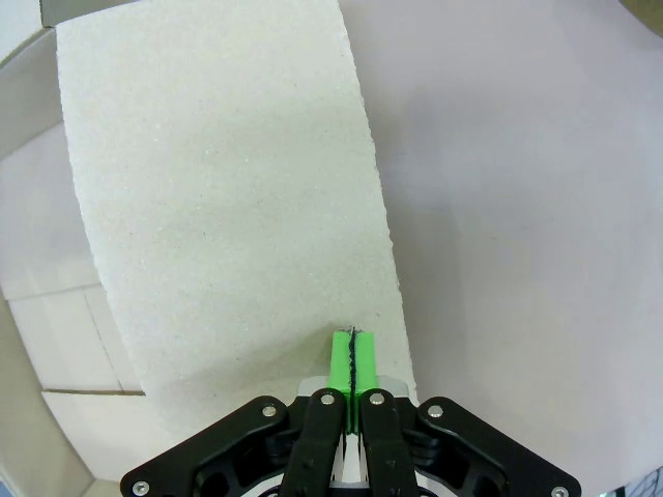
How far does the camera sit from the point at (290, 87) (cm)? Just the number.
12.5
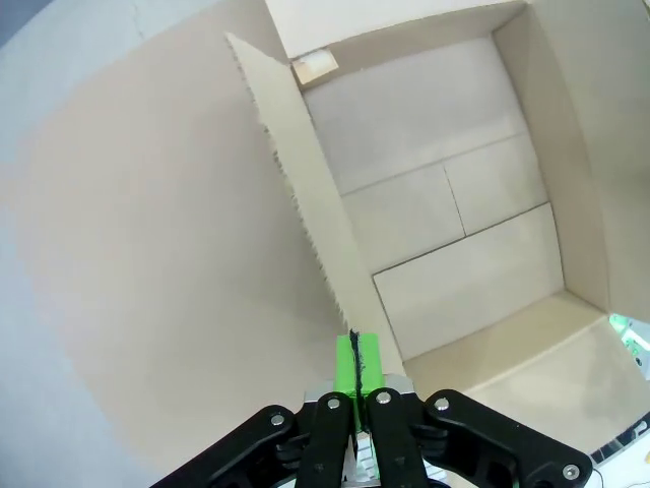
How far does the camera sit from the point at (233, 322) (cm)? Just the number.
43.8
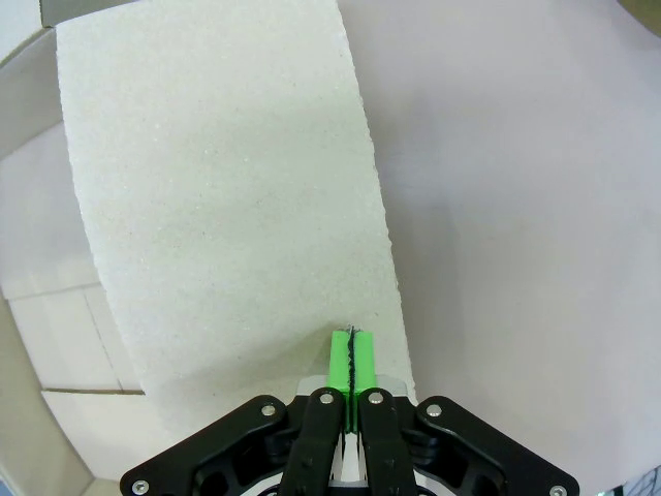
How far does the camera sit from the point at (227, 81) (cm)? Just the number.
12.0
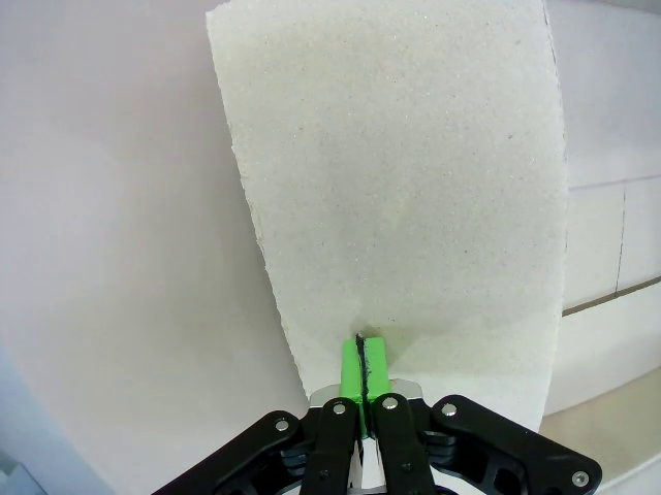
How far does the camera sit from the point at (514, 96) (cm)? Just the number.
10.4
